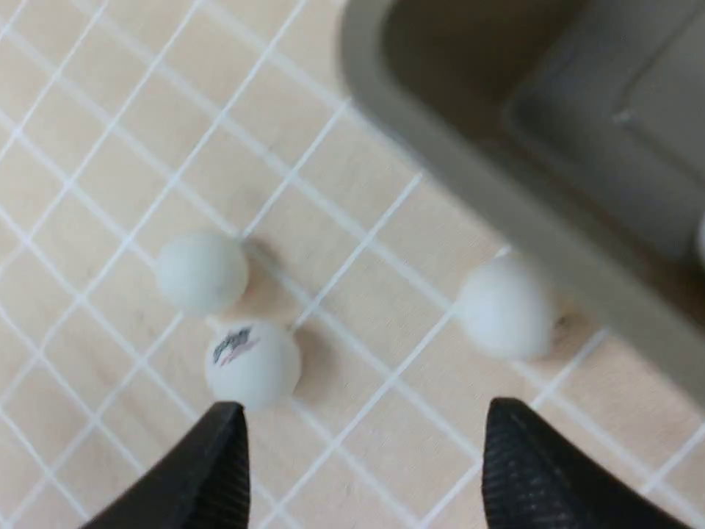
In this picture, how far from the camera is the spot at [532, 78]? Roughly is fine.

27 centimeters

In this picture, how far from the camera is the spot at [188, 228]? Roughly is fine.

32 centimeters

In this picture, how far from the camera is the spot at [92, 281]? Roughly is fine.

33 centimeters

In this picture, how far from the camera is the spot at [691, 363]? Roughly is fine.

16 centimeters

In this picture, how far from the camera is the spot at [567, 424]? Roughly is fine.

25 centimeters

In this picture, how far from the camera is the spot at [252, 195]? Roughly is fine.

31 centimeters

